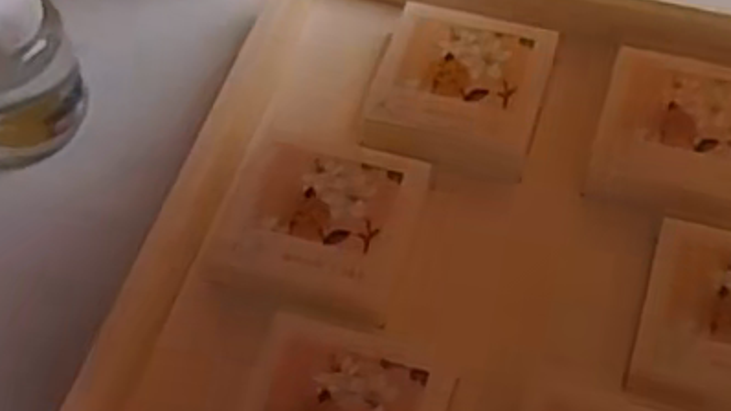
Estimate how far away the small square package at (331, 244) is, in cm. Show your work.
Opposite edges: (229, 193), (407, 247)
Physical size ≈ 9.0 cm
Size in pixels = √((407 - 229)² + (247 - 193)²) = 186 px
Focal length ≈ 1030 px
Distance = focal length × physical size / size in pixels = 1030 × 9.0 / 186 = 49.8 cm
